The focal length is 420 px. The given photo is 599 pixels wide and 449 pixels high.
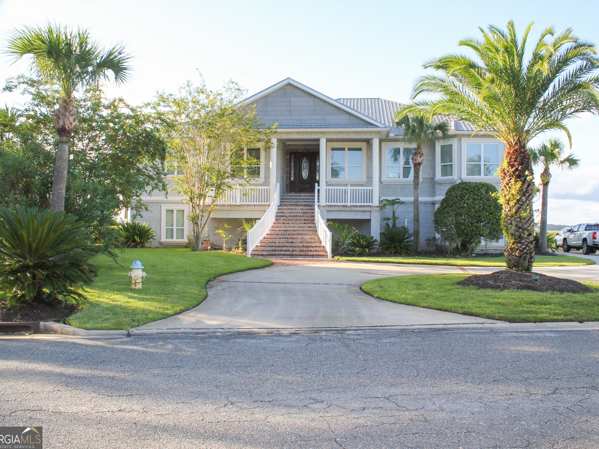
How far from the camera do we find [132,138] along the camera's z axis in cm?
1294

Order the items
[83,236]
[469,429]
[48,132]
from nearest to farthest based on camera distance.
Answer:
[469,429] → [83,236] → [48,132]

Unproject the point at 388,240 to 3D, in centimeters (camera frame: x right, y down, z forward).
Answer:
(398, 71, 1878)

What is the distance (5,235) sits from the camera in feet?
22.0

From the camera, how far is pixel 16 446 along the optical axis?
9.93ft

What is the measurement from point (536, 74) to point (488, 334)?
6236 mm

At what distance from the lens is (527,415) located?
335cm

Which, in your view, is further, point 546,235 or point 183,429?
point 546,235

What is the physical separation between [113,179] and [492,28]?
34.4 feet

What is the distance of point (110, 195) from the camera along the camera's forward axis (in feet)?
36.8

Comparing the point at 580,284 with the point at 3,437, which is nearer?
the point at 3,437

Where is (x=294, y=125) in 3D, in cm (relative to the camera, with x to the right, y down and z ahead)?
(-23, -470, 2002)

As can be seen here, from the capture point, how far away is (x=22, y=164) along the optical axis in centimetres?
1033

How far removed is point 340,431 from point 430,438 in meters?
0.65

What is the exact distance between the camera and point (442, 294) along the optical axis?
8.42 metres

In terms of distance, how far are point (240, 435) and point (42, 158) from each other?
10368mm

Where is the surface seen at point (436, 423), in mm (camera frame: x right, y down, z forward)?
(1060, 1543, 3244)

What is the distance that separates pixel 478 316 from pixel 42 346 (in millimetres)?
6420

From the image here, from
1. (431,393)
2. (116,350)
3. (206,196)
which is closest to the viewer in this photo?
(431,393)

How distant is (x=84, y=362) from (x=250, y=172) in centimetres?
1404

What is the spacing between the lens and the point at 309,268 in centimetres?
1330

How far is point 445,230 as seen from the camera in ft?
59.7

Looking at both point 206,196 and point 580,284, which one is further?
point 206,196
